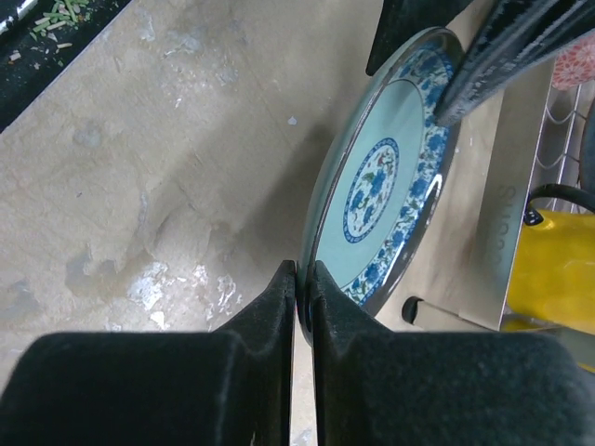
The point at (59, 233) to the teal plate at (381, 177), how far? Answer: From the point at (59, 233) to the teal plate at (381, 177) it is 154 mm.
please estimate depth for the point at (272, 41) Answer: The range from the camera to the point at (272, 41) is 206 mm.
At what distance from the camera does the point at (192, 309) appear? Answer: Along the camera's viewing axis, the point at (192, 309) is 203 mm out.
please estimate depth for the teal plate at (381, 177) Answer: The distance from the camera to the teal plate at (381, 177) comes out to 185 mm.
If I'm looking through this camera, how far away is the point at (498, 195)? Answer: From the lens, the point at (498, 195) is about 248 mm away.
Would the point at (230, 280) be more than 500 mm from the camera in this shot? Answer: No.
